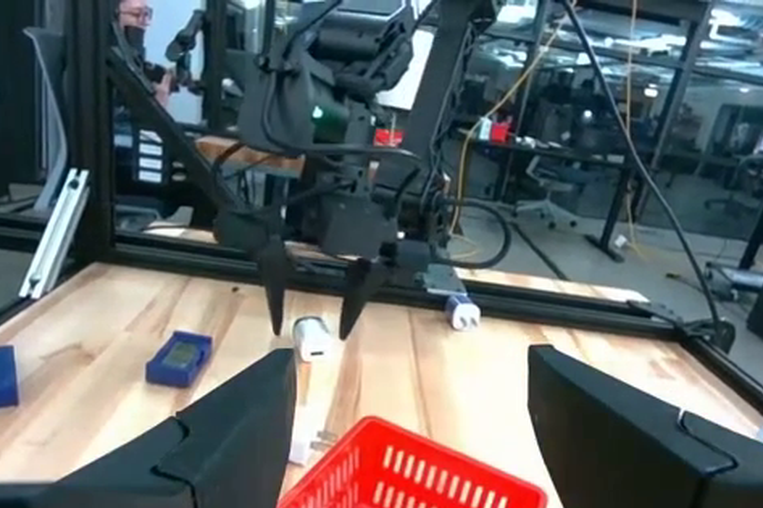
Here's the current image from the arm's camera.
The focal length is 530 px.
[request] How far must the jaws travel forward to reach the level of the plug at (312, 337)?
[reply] 33.9 cm
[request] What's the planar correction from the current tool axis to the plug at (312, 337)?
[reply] left 6.8 cm, down 15.9 cm
